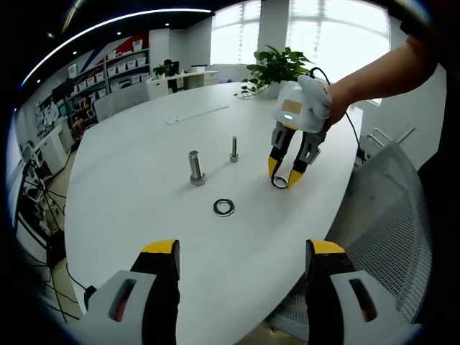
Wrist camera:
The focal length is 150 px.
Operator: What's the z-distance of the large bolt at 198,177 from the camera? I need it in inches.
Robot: 10.9 in
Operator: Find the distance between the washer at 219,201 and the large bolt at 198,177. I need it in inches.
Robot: 2.4 in
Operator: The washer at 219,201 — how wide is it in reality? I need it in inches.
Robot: 1.4 in
